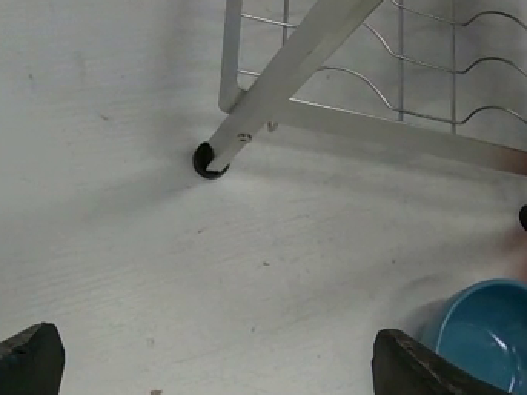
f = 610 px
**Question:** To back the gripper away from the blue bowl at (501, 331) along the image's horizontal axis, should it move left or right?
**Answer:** left

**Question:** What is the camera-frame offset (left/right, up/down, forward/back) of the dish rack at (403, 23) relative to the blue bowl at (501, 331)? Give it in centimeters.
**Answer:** left by 6 cm, up by 23 cm, forward by 3 cm

